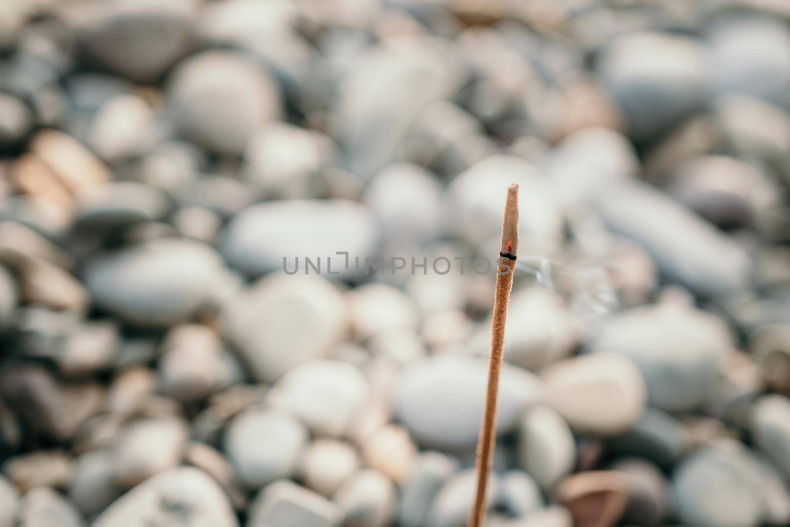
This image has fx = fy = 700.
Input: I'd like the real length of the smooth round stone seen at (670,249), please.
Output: about 69 millimeters
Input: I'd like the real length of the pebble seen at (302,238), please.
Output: about 56 millimeters
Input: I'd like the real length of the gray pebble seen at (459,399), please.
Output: about 45 millimeters
